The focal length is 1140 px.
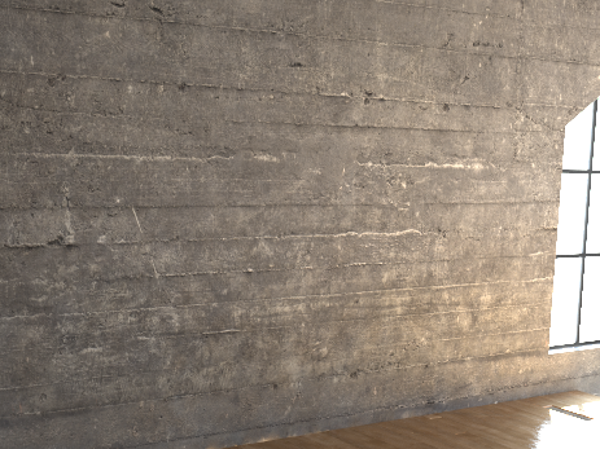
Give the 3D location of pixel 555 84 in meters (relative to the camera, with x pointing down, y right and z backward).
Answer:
(-0.71, 1.27, -5.88)

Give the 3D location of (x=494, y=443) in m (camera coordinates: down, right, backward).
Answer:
(0.94, 0.83, -5.20)

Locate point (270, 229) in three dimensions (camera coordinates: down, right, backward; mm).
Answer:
(20, -125, -4764)

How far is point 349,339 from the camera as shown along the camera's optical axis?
515cm

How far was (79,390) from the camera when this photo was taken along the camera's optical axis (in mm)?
4253

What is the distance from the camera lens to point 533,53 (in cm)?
574

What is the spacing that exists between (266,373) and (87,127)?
1371 millimetres

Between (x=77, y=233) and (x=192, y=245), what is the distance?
534 mm

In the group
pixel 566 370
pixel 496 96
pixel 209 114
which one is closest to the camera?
pixel 209 114

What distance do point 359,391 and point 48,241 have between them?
69.8 inches

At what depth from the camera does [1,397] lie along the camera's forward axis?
4.04 metres

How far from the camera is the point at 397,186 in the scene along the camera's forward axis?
523 centimetres

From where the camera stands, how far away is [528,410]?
5.79 m

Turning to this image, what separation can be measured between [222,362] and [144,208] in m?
0.76

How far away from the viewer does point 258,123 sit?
183 inches

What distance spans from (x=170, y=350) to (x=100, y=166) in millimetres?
810

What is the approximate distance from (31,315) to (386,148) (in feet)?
6.08

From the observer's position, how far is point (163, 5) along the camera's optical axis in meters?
4.27

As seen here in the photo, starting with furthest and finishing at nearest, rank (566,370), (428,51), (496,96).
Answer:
(566,370) → (496,96) → (428,51)

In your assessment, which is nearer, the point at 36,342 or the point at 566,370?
the point at 36,342

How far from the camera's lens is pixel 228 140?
4.56 meters

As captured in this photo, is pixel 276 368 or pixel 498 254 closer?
pixel 276 368

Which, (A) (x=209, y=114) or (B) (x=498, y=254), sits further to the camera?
(B) (x=498, y=254)
